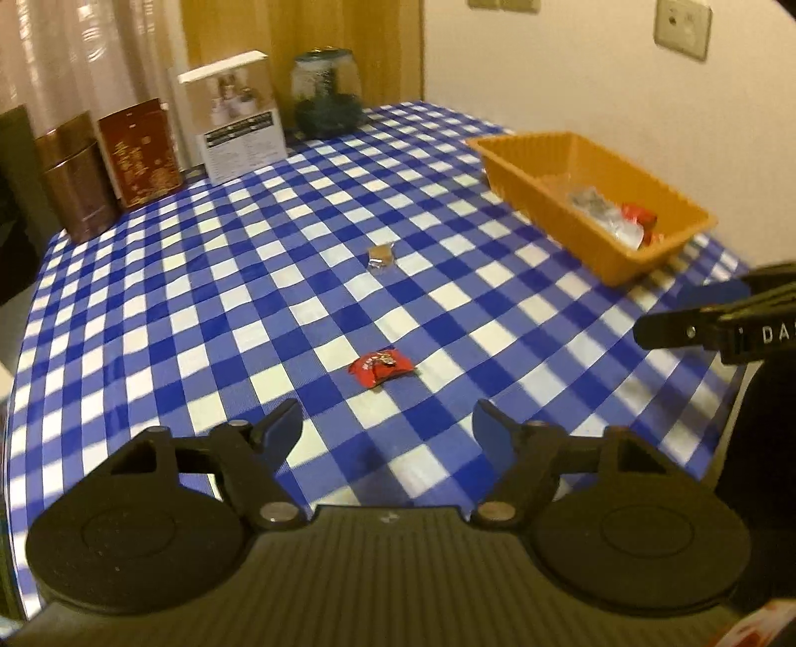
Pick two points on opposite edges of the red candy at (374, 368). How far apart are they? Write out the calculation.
Real span ≈ 3.8 cm
Edge pixels: (355, 376), (404, 356)
Span in pixels = √((404 − 355)² + (376 − 356)²) = 53 px
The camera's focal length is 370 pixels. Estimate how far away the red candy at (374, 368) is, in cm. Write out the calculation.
Depth = focal length × real span ÷ span in pixels = 370 × 3.8 ÷ 53 = 26.5 cm
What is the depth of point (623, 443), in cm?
7.7
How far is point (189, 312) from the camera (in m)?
0.322
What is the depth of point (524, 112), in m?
0.584
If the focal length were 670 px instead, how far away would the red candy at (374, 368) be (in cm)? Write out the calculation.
Depth = focal length × real span ÷ span in pixels = 670 × 3.8 ÷ 53 = 48.0 cm
